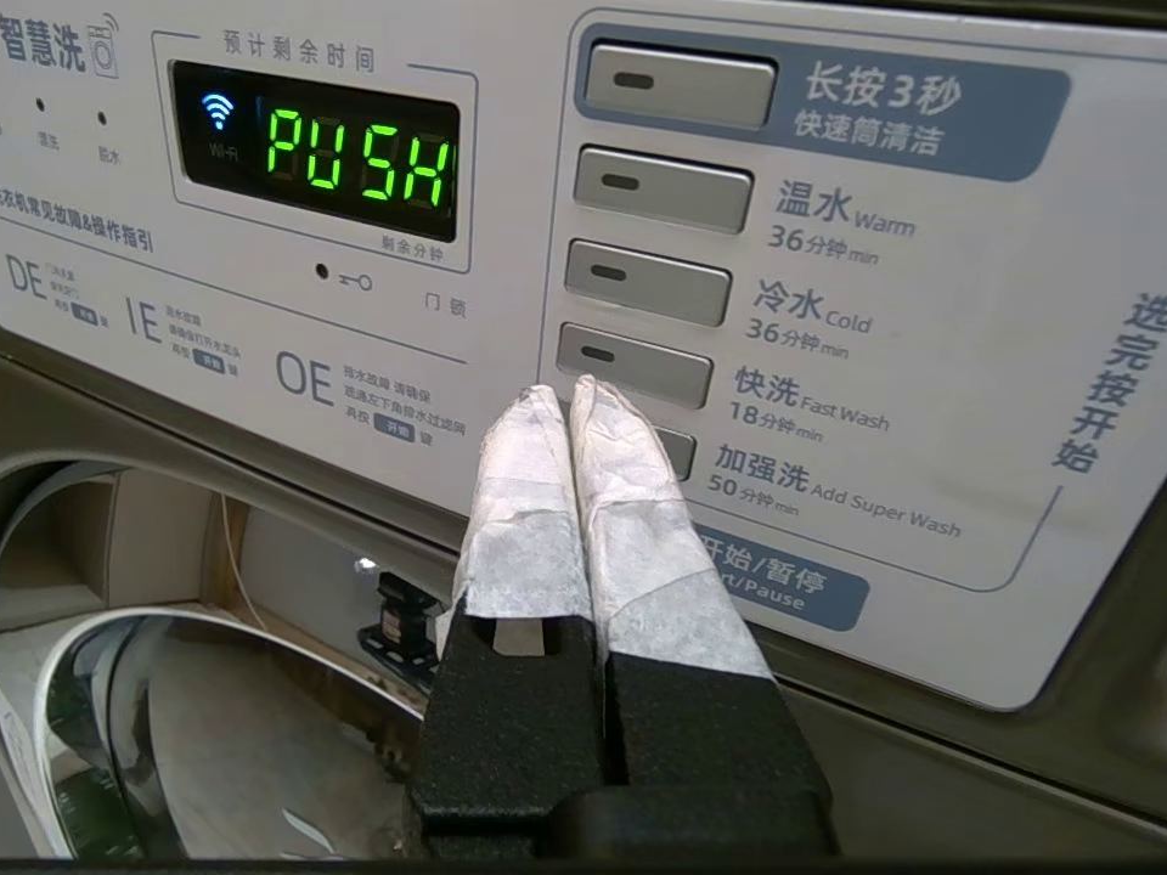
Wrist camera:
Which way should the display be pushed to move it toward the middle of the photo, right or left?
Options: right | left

right

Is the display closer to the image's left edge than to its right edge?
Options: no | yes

yes

